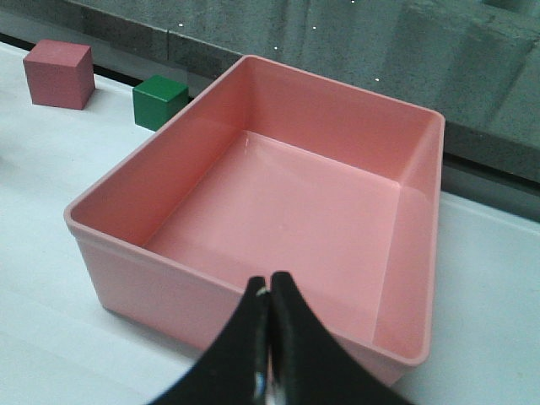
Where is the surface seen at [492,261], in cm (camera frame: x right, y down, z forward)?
(23.9, 7.4, 44.6)

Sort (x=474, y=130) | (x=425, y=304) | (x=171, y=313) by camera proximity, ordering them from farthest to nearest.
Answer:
1. (x=474, y=130)
2. (x=171, y=313)
3. (x=425, y=304)

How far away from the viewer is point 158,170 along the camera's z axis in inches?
14.10

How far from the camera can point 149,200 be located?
1.186 feet

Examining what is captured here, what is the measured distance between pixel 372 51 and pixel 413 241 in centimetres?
34.3

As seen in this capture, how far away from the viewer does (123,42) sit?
0.548 metres

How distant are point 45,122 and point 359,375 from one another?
0.522 metres

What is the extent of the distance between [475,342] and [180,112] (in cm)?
32.9

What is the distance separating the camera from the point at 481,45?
70.9 cm

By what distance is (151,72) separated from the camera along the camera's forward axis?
22.26 inches

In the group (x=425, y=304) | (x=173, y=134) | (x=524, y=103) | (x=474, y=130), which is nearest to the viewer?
(x=425, y=304)

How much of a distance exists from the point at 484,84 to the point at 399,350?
44.2 cm

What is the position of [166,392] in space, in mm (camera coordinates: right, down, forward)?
(-15, 31, 64)

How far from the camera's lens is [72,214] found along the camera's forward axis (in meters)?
0.270

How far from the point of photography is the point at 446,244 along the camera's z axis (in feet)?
1.491

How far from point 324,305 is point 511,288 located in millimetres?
206

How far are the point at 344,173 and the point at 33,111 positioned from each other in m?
0.387

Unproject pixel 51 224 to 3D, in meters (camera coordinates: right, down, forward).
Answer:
(-0.198, 0.029, 0.385)

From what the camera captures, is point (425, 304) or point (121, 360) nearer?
point (425, 304)

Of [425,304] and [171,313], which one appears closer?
[425,304]

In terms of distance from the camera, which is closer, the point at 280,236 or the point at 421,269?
the point at 421,269

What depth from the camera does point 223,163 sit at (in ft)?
1.593

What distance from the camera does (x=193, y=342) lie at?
0.307 metres
